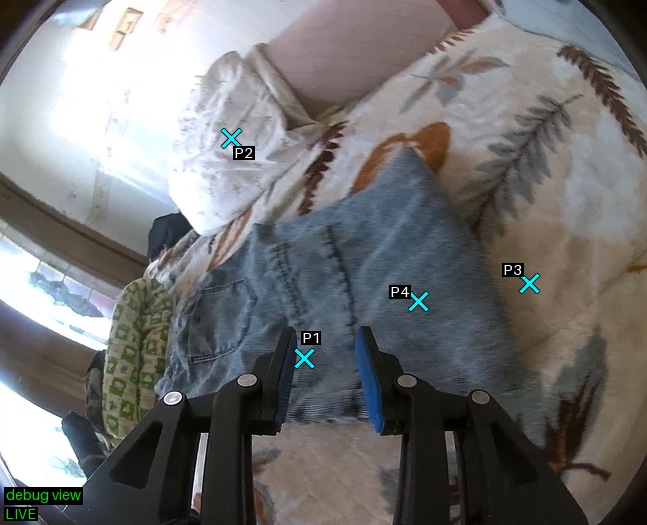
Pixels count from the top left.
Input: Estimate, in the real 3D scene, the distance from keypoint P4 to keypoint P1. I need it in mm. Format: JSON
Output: {"estimate_mm": 97}
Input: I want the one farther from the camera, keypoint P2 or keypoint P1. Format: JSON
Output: {"estimate": "keypoint P2"}
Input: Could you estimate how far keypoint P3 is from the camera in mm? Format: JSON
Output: {"estimate_mm": 104}
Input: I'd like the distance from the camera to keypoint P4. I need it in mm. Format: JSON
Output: {"estimate_mm": 147}
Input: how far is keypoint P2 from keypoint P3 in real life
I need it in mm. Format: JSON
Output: {"estimate_mm": 462}
